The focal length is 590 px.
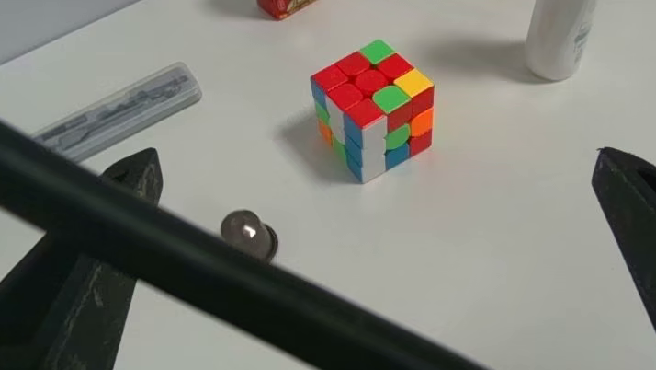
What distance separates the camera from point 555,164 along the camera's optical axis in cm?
37.4

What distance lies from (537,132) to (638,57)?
0.341 feet

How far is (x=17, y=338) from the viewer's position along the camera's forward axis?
76mm

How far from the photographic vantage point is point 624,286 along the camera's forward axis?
0.321 metres

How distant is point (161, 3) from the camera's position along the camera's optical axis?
0.525m

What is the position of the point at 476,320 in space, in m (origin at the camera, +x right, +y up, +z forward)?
(0.080, -0.073, 0.320)

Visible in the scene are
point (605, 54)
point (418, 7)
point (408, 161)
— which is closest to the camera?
point (408, 161)

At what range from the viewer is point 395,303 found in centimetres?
33.3

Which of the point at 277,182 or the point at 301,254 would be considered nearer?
the point at 301,254

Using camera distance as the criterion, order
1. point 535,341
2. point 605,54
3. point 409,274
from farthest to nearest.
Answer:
point 605,54 → point 409,274 → point 535,341

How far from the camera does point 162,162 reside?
41.5cm

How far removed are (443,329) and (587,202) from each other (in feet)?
0.395

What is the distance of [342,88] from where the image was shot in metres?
0.357

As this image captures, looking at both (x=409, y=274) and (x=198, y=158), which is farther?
(x=198, y=158)

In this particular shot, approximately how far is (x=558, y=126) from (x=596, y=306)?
0.128 m

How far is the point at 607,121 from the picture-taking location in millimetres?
388

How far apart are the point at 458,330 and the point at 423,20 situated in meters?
0.257

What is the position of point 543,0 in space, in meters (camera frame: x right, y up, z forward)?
(0.138, 0.118, 0.377)

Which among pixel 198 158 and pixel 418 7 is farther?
pixel 418 7

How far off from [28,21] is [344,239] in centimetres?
33.5

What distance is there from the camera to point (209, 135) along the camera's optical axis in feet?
1.393

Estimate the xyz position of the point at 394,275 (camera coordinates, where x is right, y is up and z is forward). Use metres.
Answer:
(0.039, -0.052, 0.343)

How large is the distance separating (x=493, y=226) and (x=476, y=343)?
0.074m
